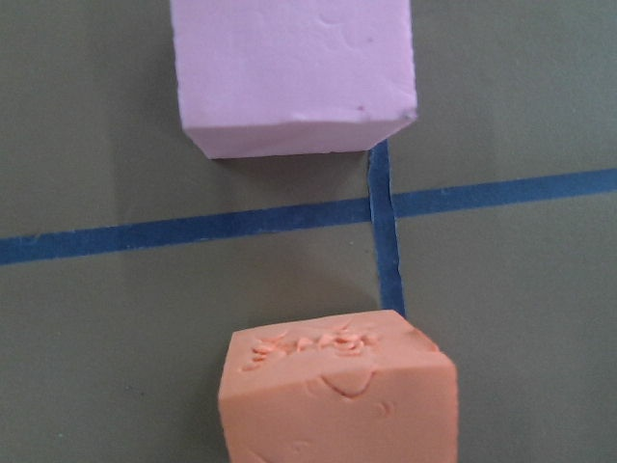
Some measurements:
Q: Is the spot at (423,225) further back in the scene than the spot at (359,37)?
A: Yes
Q: please estimate depth for the spot at (344,119)
Roughly is fine.
A: 0.12 m.
Q: Let me know the depth of the spot at (11,241). Roughly is fine.
A: Around 0.16 m.
Q: What's the z-distance of the spot at (440,27) from the camera? Roughly is fine.
A: Depth: 0.18 m.
Q: As seen in the photo, which lies farther from the camera: the spot at (437,437) or the spot at (384,247)?
A: The spot at (384,247) is further away.
